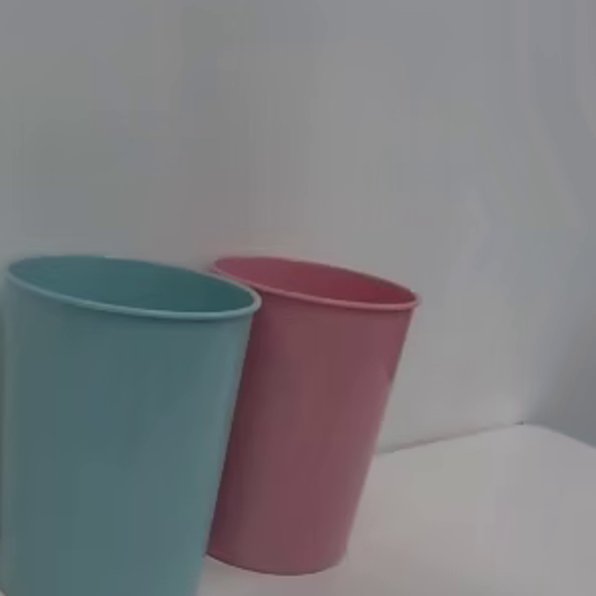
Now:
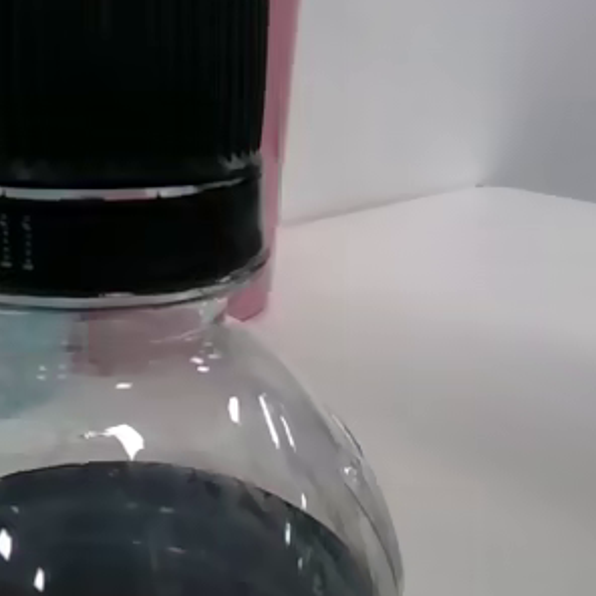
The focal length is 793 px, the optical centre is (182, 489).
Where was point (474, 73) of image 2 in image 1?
[526, 343]
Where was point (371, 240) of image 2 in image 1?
[428, 484]
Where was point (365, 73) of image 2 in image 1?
[437, 346]
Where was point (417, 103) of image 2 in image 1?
[477, 366]
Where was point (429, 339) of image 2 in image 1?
out of view
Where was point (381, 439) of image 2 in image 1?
out of view
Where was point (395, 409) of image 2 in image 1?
out of view
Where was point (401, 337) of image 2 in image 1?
out of view
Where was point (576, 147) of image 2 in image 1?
out of view
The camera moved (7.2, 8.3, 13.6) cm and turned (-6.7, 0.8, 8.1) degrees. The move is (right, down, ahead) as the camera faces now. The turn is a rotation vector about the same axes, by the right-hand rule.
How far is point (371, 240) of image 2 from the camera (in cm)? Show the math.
Same point in image 1: (428, 484)
Lens distortion: small
With the camera's turn undone = (428, 484) rotated by (6.7, -0.8, -8.1) degrees = (409, 357)
Parallax in y = 357 - 240 = 117 px
Pixels from centre = 357 - 489 = -132 px
Depth = (focal length * move down - pixels from centre * move ahead) / parallax = (793 * 8.3 - (-132) * 13.6) / 117 = (6581.9 - (-1795.2)) / 117 = 8377.1 / 117 = 71.6 cm
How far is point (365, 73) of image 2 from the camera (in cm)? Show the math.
Same point in image 1: (437, 346)
Lens distortion: small
With the camera's turn undone = (437, 346) rotated by (6.7, -0.8, -8.1) degrees = (403, 214)
Parallax in y = 214 - 73 = 141 px
Pixels from centre = 214 - 489 = -275 px
Depth = (focal length * move down - pixels from centre * move ahead) / parallax = (793 * 8.3 - (-275) * 13.6) / 141 = (6581.9 - (-3740)) / 141 = 10321.9 / 141 = 73.2 cm
